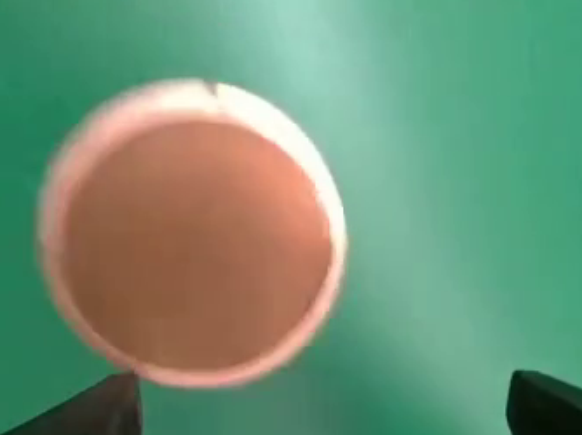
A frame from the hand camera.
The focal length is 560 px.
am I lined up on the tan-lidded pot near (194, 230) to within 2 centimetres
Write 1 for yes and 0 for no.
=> 0
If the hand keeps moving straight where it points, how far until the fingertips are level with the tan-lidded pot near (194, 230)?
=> 1.9 centimetres.
